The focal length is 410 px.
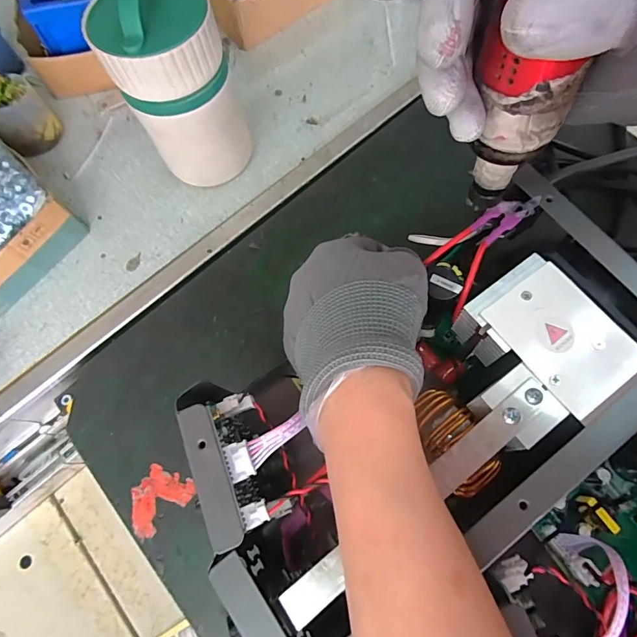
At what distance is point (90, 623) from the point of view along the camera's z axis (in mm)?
391

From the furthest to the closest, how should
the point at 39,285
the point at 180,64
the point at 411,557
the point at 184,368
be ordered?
1. the point at 39,285
2. the point at 184,368
3. the point at 180,64
4. the point at 411,557

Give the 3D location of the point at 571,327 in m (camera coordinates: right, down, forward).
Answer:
(0.131, 0.004, 0.207)

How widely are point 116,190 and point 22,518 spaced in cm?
34.2

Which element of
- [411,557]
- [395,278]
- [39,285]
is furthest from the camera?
[39,285]

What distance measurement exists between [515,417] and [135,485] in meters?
0.297

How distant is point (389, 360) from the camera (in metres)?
0.164

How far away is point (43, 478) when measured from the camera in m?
0.405

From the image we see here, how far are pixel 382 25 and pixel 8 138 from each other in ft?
1.469

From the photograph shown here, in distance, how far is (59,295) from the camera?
0.409m

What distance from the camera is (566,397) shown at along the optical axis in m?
0.197

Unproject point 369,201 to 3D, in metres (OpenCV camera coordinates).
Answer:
(0.051, -0.115, 0.401)

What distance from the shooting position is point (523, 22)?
0.113 metres

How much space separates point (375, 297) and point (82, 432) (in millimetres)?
306

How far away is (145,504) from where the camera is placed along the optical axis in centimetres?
33.9

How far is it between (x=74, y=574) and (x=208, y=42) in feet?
1.587

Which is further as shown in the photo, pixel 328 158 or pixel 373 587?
pixel 328 158

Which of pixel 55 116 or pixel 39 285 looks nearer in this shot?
pixel 39 285

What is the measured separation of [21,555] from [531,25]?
555mm

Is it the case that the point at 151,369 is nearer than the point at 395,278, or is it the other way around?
the point at 395,278

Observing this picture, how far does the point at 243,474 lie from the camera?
19.7 centimetres

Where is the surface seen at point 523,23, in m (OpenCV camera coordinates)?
(0.059, -0.084, 0.113)

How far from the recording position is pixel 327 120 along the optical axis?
1.501ft
